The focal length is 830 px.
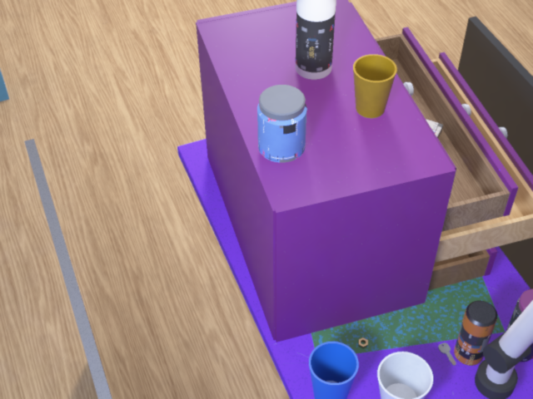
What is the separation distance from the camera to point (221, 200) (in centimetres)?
175.7

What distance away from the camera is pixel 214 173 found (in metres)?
1.792

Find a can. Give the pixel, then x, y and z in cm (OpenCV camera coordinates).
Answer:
(475, 332), at (35.2, 22.6, 140.8)

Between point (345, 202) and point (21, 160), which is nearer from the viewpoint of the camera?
point (345, 202)

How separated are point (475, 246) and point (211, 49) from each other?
0.602 metres

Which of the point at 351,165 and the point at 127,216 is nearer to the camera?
the point at 351,165

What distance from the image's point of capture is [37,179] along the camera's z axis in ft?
5.372

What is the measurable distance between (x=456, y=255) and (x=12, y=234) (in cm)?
158.1

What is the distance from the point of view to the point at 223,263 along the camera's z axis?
253.2cm

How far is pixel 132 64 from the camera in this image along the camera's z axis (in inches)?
124.82

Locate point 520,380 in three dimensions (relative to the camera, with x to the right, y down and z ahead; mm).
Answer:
(448, 319, 1468)

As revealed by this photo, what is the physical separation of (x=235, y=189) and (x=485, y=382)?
1.847 ft

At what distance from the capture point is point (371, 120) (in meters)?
1.386

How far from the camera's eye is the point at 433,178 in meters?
1.305

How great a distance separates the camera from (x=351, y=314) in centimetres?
153.1

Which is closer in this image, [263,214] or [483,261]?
[263,214]

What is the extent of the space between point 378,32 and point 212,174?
1699 mm

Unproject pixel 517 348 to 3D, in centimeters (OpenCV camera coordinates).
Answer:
(39.9, 23.8, 132.6)
